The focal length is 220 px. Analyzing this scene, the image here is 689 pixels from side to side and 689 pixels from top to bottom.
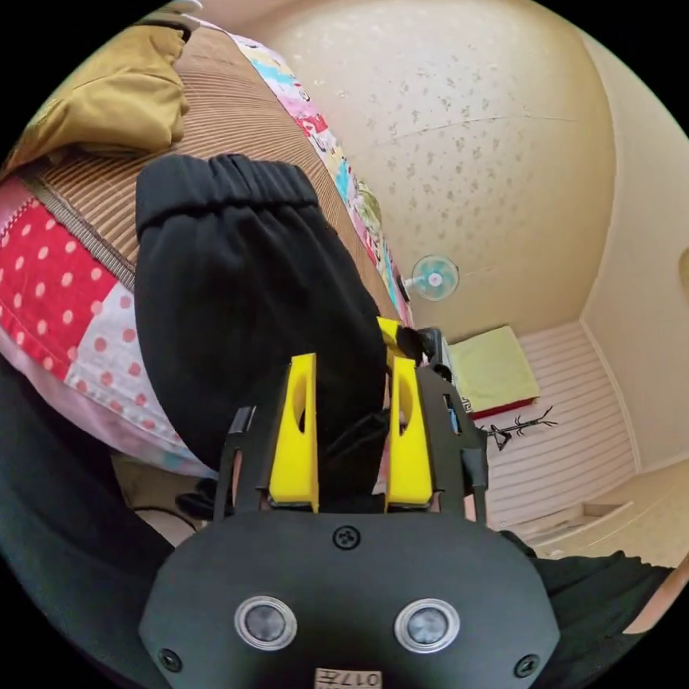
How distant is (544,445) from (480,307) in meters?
1.750

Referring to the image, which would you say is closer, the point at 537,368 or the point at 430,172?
the point at 430,172

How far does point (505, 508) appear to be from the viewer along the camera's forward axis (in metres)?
1.623

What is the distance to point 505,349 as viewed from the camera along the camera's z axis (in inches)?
88.37

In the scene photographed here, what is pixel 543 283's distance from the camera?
6.087ft

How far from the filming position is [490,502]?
1738mm

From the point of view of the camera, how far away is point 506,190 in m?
1.254

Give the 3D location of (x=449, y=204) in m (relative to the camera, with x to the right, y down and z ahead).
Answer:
(0.786, -1.092, 1.435)

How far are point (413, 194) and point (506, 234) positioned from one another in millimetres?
941

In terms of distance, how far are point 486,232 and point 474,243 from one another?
145mm

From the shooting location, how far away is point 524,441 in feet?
6.119

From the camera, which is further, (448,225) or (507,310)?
(507,310)

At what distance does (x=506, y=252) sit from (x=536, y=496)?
8.426 ft

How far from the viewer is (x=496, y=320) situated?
234.1cm

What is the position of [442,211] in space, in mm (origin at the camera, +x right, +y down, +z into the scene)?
(743, -1047, 1489)

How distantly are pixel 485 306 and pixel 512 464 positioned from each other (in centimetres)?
180.0

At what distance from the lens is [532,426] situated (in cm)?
188.6

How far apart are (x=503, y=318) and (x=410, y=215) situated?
68.08 inches

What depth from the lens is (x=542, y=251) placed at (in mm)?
1581

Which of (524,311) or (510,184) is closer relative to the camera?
(510,184)

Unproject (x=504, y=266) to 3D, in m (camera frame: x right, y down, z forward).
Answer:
(1.532, -0.795, 1.787)
